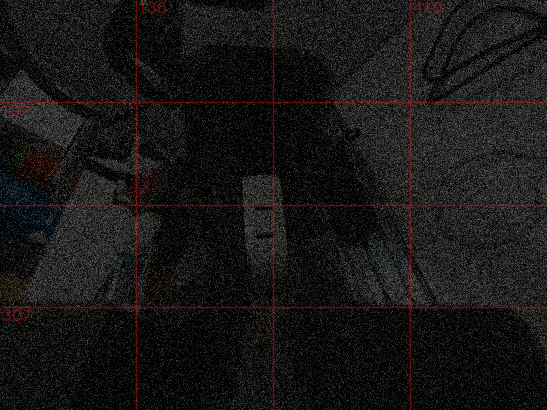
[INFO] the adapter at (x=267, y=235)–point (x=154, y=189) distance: 130.3 cm
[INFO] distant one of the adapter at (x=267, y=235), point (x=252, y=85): point (x=252, y=85)
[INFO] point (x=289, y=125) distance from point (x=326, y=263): 37.9 cm
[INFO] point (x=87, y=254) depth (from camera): 185.0 cm
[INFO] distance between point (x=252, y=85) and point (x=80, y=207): 262.2 cm
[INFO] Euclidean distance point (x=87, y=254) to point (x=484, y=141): 198.5 cm
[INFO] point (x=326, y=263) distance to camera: 51.7 cm
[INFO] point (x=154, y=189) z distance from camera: 133.5 cm
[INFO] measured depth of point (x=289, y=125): 16.8 cm
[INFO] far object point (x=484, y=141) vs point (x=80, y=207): point (x=80, y=207)
